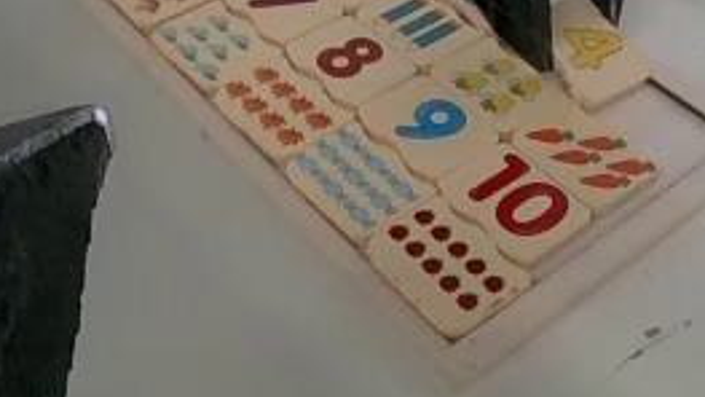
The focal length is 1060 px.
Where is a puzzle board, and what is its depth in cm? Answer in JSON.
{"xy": [301, 20], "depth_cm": 33.8}
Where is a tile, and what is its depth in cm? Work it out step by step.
Position in the image: (438, 261)
Edges: (401, 221), (492, 312)
Apparent size = √((492 - 401)² + (312 - 221)²) = 129 px
Physical size ≈ 3.4 cm
Depth = focal length · physical size / apparent size = 1060 · 3.4 / 129 = 27.9 cm
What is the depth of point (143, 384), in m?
0.24
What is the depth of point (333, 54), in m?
0.33
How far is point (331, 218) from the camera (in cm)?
27.8
